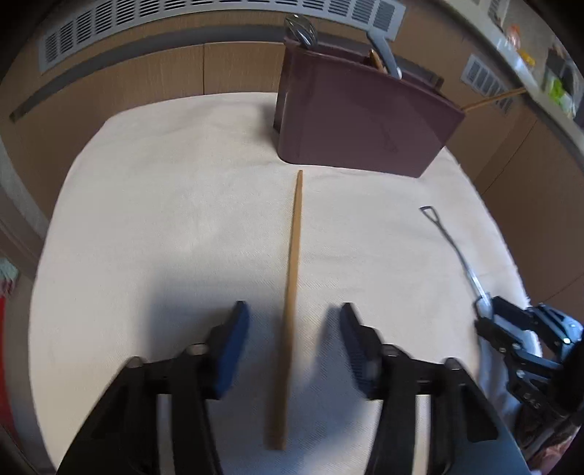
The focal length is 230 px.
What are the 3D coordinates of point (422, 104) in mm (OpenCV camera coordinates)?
(112, -123, 141)

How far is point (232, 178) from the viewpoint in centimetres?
17.4

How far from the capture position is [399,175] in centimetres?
22.4

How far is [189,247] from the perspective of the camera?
137 millimetres

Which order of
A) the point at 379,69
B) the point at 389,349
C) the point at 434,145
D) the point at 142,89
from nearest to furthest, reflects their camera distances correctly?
1. the point at 389,349
2. the point at 379,69
3. the point at 434,145
4. the point at 142,89

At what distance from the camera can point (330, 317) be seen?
130mm

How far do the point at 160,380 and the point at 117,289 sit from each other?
0.283 feet

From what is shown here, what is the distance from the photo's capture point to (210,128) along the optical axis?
21.0 cm

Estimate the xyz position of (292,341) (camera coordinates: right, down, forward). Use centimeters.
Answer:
(0.0, 5.3, 11.9)

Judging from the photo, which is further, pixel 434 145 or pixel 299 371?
pixel 434 145

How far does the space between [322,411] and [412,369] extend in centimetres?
6.5

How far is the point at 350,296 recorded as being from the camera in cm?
13.9

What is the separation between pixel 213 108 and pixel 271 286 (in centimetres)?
24.5

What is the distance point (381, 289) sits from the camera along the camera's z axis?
0.145 m

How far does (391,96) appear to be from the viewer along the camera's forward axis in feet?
0.446

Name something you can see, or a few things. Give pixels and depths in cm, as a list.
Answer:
- long wooden chopstick [294,255]: 14.8 cm
- maroon utensil holder [365,124]: 16.2 cm
- white cloth [164,219]: 14.4 cm

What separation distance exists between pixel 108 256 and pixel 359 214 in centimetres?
19.9

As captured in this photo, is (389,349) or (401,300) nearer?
(389,349)
